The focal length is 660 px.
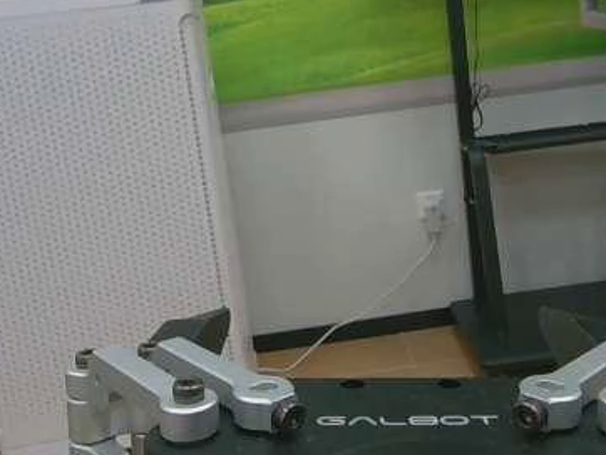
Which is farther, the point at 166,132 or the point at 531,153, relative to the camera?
the point at 531,153

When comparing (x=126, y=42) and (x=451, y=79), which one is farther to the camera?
(x=451, y=79)

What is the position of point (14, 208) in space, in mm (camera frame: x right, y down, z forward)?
(-603, -43, 1428)

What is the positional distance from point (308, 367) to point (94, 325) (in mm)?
680

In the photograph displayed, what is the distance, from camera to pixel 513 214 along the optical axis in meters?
2.008

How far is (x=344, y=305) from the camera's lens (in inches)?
81.52

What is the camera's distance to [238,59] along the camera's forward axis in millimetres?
1884

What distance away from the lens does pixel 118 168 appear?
141.2cm

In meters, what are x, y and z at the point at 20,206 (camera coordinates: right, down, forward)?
(-0.589, -0.047, 1.427)

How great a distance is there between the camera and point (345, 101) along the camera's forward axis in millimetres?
1917

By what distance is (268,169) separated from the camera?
1.964m

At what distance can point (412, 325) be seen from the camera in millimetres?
2082

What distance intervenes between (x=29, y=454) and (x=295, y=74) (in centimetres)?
116.6

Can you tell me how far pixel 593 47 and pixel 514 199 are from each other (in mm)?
519

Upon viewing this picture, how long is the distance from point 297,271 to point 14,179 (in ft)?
2.921

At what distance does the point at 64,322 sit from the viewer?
58.62 inches

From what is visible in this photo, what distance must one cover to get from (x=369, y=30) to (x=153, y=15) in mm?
737

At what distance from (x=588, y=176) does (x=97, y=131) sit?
1.440 m

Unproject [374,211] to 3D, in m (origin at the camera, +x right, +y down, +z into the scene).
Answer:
(0.219, -0.050, 2.000)

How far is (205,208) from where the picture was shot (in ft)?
4.730

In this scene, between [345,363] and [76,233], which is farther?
[345,363]
